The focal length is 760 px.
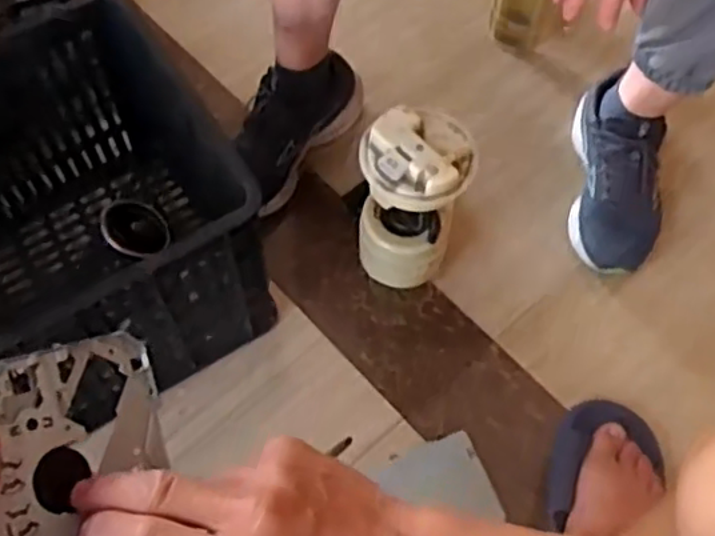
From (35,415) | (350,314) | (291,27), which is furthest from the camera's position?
(350,314)

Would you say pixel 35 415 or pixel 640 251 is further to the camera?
pixel 640 251

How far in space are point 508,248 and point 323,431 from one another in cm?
34.7

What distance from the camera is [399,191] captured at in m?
0.765

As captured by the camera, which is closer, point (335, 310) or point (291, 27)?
point (291, 27)

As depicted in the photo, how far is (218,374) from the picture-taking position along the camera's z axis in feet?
2.942

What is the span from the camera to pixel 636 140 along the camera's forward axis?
3.024ft

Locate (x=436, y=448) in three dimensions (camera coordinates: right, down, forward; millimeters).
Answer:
(88, 206, 868)

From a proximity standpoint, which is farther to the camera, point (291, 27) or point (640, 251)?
point (640, 251)

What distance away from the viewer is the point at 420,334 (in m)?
0.938

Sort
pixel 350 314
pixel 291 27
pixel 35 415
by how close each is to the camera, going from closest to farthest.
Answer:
pixel 35 415 → pixel 291 27 → pixel 350 314

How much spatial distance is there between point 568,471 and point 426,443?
156mm

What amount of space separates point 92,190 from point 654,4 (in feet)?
2.332

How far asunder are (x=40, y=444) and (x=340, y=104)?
2.470 feet

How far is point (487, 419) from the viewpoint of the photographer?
89.4cm

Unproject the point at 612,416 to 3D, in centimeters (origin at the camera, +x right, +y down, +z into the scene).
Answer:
(27.8, 16.4, 85.1)

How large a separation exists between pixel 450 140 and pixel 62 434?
542 mm

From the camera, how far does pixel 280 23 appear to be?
863mm

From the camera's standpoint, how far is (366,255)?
3.032 feet

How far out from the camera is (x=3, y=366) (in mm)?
341

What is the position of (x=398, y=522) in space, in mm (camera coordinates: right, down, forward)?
(18, 118, 352)

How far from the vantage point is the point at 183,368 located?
873mm

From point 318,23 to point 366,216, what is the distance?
23.1cm
